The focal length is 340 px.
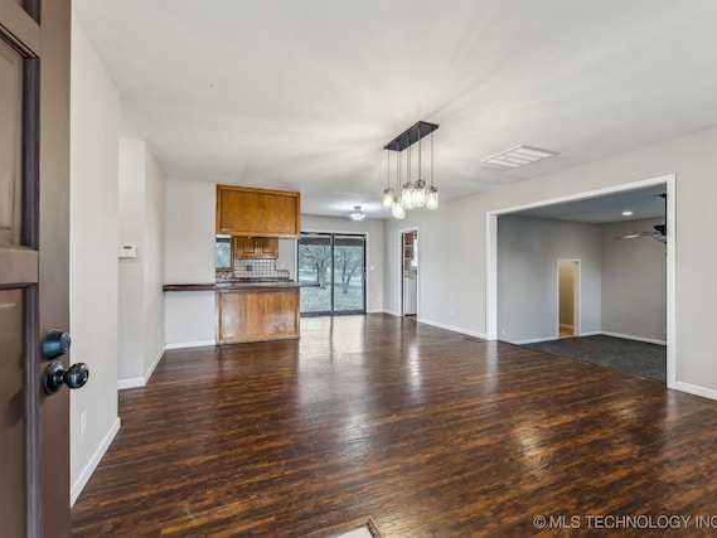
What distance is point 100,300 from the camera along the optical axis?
7.09 feet

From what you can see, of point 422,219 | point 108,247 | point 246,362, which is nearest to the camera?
point 108,247

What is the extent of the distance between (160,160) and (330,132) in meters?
2.29

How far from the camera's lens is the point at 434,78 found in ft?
7.75

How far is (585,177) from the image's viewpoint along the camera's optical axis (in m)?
4.27

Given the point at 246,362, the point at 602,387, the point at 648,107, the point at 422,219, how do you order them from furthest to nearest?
the point at 422,219
the point at 246,362
the point at 602,387
the point at 648,107

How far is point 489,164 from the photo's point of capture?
4.25 m

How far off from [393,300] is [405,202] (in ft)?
18.6

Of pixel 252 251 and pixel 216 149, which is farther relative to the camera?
pixel 252 251

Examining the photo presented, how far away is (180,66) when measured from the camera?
2.24 meters

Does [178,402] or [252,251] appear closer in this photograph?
[178,402]

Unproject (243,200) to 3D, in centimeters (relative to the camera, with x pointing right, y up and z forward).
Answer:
(-188, 112, 557)

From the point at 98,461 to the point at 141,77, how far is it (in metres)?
2.57

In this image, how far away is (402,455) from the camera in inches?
89.2

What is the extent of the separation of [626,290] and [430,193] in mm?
6832

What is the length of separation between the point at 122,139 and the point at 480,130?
3.54 m

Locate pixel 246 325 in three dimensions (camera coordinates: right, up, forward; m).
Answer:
(-1.80, -0.91, 5.48)

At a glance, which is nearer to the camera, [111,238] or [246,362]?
[111,238]

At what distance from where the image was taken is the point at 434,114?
2895 mm

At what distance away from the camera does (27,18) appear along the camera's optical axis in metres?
0.75

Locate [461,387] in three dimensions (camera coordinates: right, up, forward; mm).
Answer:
(1081, -1237, 3542)

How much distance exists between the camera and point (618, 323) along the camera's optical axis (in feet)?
25.1

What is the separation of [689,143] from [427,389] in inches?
141
